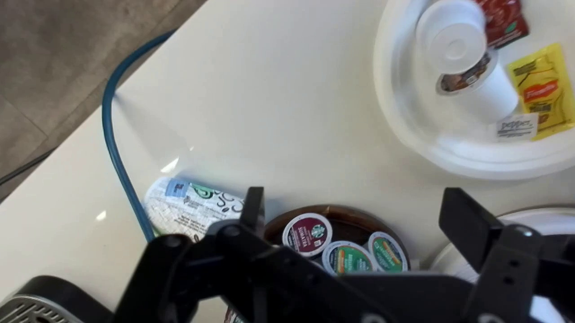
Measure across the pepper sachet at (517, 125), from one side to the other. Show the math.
Physical size ≈ 2.3 cm
Opposite edges: (517, 114), (518, 139)
Size in pixels = √((518 − 517)² + (139 − 114)²) = 25 px
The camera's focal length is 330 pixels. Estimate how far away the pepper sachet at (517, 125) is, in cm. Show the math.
Distance from the camera = focal length × physical size ÷ size in pixels = 330 × 2.3 ÷ 25 = 30.4 cm
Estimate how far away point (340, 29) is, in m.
0.28
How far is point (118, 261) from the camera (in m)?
0.48
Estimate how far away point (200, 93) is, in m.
0.33
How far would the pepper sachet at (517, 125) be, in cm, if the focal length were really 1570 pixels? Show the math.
Distance from the camera = focal length × physical size ÷ size in pixels = 1570 × 2.3 ÷ 25 = 144.4 cm
